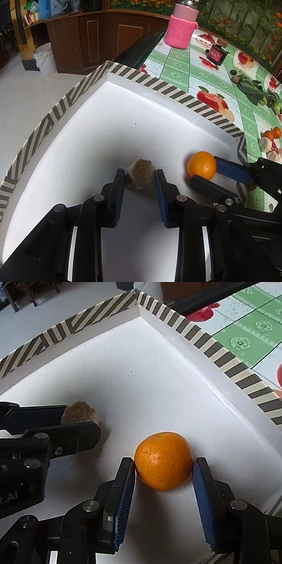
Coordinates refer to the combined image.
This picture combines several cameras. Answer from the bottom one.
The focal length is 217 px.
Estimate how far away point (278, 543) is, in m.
0.061
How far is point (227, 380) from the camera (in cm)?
15.6
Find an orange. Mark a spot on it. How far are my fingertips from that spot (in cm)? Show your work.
Where the fingertips would meet: at (161, 470), depth ≈ 12.9 cm
Orange: at (164, 461), depth ≈ 11.0 cm
Forward = object depth - fingertip depth = 11.0 - 12.9 = -1.9 cm
Right of the fingertips ≈ 0.1 cm
Down from the fingertips ≈ -1.0 cm
Distance = √(forward² + right² + down²) = √((-1.9)² + 0.1² + (-1.0)²) = 2.1 cm
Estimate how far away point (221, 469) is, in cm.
13.1
